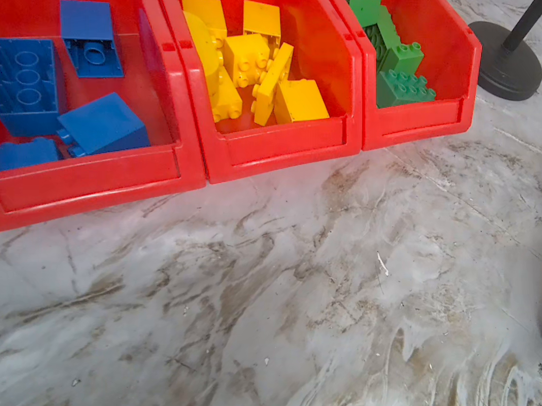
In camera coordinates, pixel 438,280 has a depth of 255 mm.
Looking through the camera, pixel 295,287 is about 240 mm away.
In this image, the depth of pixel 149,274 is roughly 236 mm.
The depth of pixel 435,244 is 271 mm.
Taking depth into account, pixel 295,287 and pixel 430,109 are 184 mm apart.
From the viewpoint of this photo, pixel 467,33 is 288 mm away.
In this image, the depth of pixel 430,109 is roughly 288 mm.
